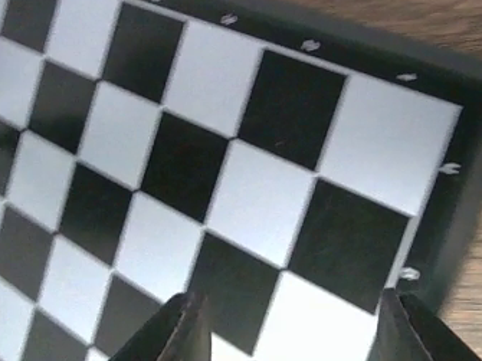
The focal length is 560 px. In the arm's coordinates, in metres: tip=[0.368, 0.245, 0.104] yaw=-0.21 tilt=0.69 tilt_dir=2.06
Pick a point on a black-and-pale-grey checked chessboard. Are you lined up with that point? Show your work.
Black-and-pale-grey checked chessboard: pixel (176, 133)
Going straight down, the gripper lands at: (410, 265)
Error right in the image ≈ -0.081 m
Error up in the image ≈ 0.039 m
Image right, in the arm's axes = (cos(yaw), sin(yaw)) = (cos(-0.21), sin(-0.21)) = (0.978, -0.208)
Image up, in the arm's axes = (-sin(yaw), cos(yaw)) = (0.208, 0.978)
Move = error right × image right + error up × image up = -0.081 × (0.978, -0.208) + 0.039 × (0.208, 0.978) = (-0.071, 0.055) m
New position = tip + move = (0.368, 0.245) + (-0.071, 0.055) = (0.297, 0.300) m
Distance to move = √((-0.071)² + 0.055²) = 0.090 m
Lined up (within 0.02 m)? 0.090 ≥ 0.02, so no
